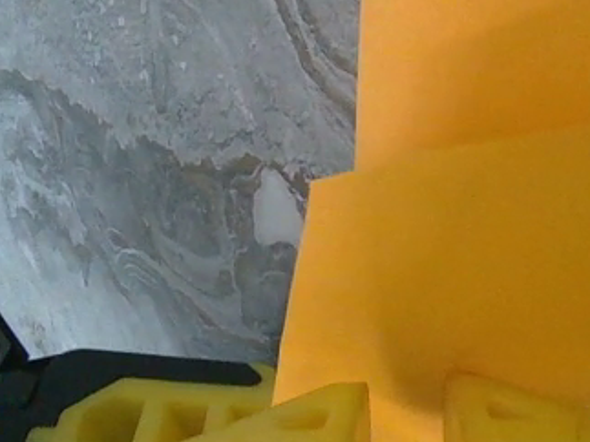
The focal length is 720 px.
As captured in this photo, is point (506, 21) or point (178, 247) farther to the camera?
point (178, 247)

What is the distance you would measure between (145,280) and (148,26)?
0.250 feet

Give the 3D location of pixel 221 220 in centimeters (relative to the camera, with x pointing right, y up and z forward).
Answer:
(-1.7, 0.1, 17.4)

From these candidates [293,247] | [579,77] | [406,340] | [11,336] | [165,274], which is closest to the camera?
[579,77]

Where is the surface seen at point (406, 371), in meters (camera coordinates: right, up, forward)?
(0.015, -0.020, 0.096)

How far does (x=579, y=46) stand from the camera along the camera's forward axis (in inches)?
2.76

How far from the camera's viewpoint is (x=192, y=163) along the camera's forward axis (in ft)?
0.593

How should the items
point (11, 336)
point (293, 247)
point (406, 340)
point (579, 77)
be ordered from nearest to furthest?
point (579, 77) < point (406, 340) < point (293, 247) < point (11, 336)

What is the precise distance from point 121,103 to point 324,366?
127mm

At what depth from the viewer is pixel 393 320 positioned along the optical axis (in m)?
0.093

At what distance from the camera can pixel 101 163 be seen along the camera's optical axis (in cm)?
23.1

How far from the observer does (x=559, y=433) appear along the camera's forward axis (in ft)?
0.241

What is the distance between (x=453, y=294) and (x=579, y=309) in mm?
15

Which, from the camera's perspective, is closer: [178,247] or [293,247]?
[293,247]

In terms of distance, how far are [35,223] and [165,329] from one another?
0.378 feet

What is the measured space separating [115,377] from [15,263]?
22.1 cm

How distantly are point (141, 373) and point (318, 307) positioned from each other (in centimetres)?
5.3

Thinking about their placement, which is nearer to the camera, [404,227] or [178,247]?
[404,227]

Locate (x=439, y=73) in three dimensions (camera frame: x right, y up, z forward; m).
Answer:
(0.018, 0.018, 0.085)

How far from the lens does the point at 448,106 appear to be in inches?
3.35

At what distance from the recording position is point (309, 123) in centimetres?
13.7

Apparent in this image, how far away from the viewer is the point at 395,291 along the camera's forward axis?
9.1 centimetres

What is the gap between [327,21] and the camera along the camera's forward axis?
0.126 meters
